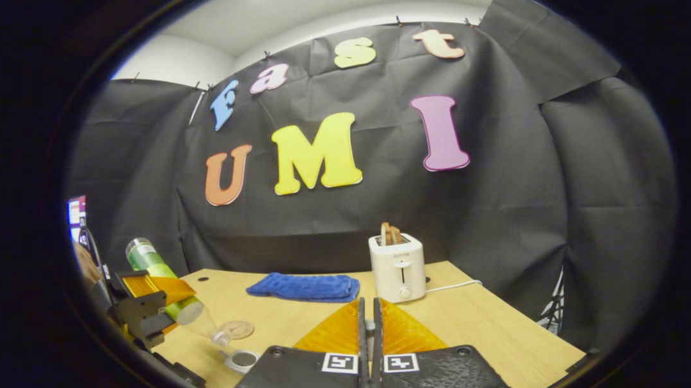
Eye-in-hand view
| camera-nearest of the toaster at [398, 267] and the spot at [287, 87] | the toaster at [398, 267] |
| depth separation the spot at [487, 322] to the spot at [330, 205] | 460 mm |
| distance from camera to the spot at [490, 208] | 529 mm |
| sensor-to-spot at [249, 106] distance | 887 mm |
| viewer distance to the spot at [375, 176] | 661 mm |
